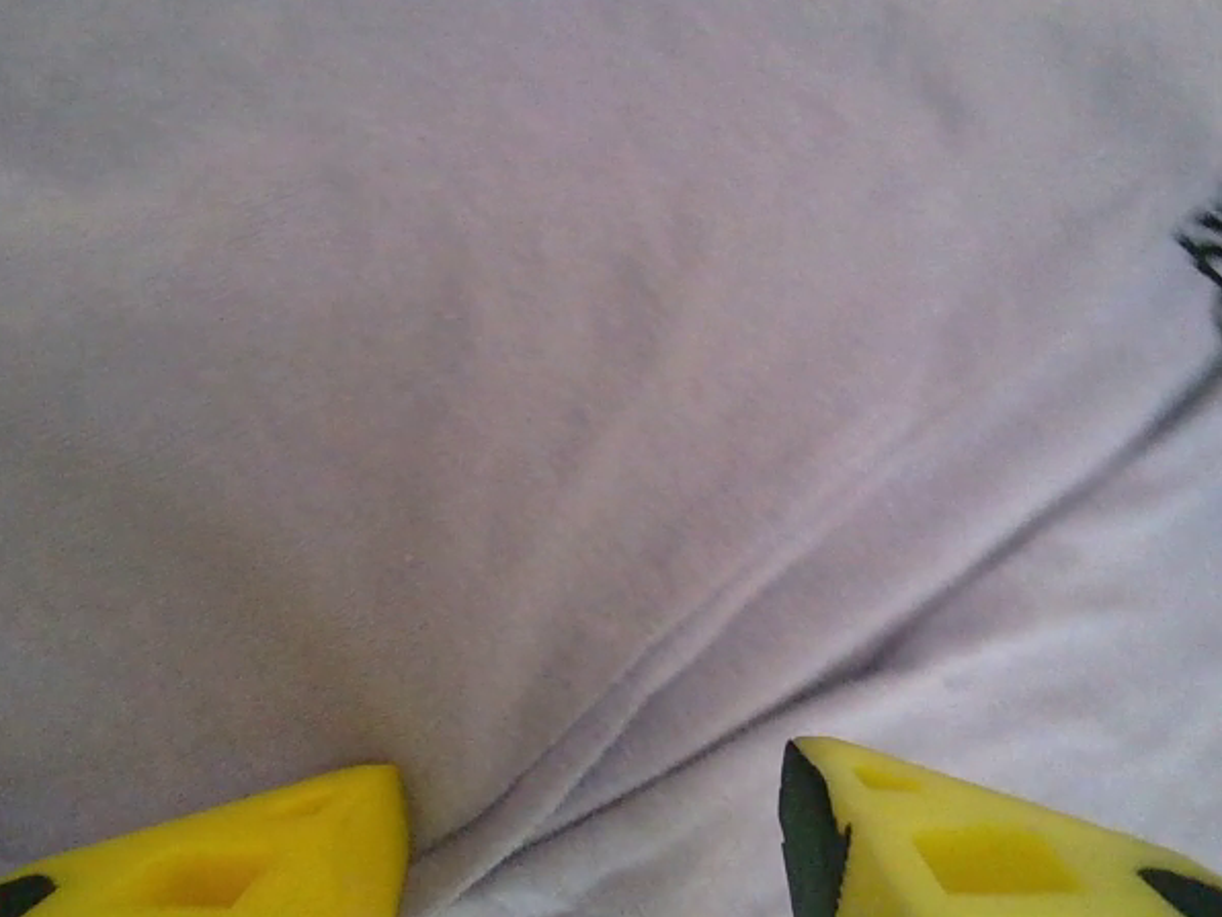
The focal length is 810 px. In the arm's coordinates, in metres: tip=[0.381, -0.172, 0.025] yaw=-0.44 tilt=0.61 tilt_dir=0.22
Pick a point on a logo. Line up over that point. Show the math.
Logo: at (1214, 259)
Where the gripper would land: (546, 747)
Gap right in the picture ~ 0.148 m
Gap up in the picture ~ 0.071 m
Picture right, in the arm's axes = (cos(yaw), sin(yaw)) = (cos(-0.44), sin(-0.44)) = (0.905, -0.426)
Picture up, in the arm's axes = (-sin(yaw), cos(yaw)) = (0.426, 0.905)
Move = gap right * picture right + gap up * picture up = 0.148 * (0.905, -0.426) + 0.071 * (0.426, 0.905) = (0.164, 0.001) m
Goal = tip + move = (0.381, -0.172) + (0.164, 0.001) = (0.545, -0.171) m
Length of the move = sqrt(0.164**2 + 0.001**2) = 0.164 m
Lined up already (within 0.02 m)? 0.164 >= 0.02, so no
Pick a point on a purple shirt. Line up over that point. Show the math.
Purple shirt: at (550, 360)
Where the gripper would land: (546, 747)
Gap right in the picture ~ 0.002 m
Gap up in the picture ~ 0.050 m
Picture right, in the arm's axes = (cos(yaw), sin(yaw)) = (cos(-0.44), sin(-0.44)) = (0.905, -0.426)
Picture up, in the arm's axes = (-sin(yaw), cos(yaw)) = (0.426, 0.905)
Move = gap right * picture right + gap up * picture up = 0.002 * (0.905, -0.426) + 0.050 * (0.426, 0.905) = (0.023, 0.044) m
Goal = tip + move = (0.381, -0.172) + (0.023, 0.044) = (0.404, -0.128) m
Length of the move = sqrt(0.023**2 + 0.044**2) = 0.050 m
Lined up already (within 0.02 m)? 0.050 >= 0.02, so no
